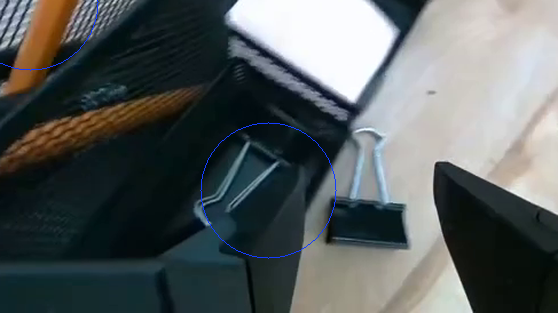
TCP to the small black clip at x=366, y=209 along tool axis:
4.3 cm
